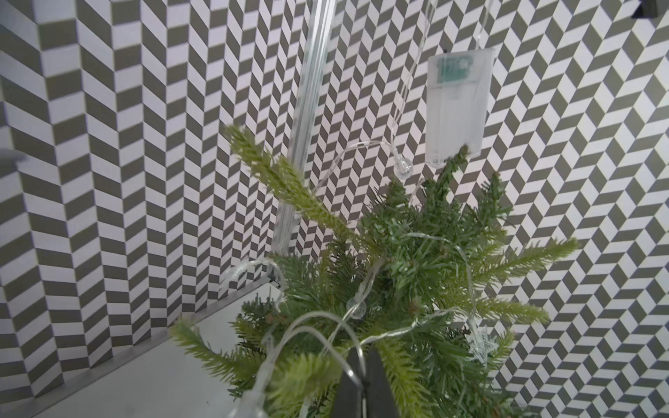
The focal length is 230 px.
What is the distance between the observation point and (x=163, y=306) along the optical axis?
0.393 metres

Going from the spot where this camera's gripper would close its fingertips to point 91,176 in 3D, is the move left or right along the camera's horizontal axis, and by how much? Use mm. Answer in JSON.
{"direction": "left", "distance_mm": 279}

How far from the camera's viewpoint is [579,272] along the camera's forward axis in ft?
1.313

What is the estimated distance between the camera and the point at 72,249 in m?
0.267

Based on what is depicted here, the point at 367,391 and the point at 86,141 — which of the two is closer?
the point at 367,391

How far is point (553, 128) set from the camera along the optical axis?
1.206 ft

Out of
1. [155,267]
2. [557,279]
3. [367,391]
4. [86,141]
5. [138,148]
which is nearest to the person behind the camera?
[367,391]

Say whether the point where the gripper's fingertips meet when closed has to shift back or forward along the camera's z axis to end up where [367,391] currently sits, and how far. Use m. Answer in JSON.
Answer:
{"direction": "back", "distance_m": 0.028}

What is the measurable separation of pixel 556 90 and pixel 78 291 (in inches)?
27.82

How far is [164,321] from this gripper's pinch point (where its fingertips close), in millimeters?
456

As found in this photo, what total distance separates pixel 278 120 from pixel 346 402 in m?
0.484

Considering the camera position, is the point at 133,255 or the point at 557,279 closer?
the point at 133,255

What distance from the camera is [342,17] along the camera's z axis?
462 millimetres

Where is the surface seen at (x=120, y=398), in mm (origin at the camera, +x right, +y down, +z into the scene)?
(-305, 240, 321)

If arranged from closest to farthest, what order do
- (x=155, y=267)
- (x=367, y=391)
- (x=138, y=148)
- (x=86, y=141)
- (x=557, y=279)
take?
(x=367, y=391), (x=86, y=141), (x=138, y=148), (x=155, y=267), (x=557, y=279)

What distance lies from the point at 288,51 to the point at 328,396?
0.489 metres

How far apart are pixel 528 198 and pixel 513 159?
6.9cm

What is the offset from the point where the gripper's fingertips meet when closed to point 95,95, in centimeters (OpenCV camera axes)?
(-25.3, -16.4, 14.5)

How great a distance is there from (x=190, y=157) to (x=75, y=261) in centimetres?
17.3

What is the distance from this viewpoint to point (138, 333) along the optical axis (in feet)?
1.225

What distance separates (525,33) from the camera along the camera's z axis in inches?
14.08

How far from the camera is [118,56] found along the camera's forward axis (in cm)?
24.4

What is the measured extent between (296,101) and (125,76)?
0.955ft

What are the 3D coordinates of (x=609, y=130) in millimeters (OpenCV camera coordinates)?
(395, -114, 342)

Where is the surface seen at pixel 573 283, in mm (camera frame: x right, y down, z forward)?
(406, 115, 408)

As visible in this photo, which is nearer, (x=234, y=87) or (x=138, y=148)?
(x=138, y=148)

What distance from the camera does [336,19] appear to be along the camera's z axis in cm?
46.5
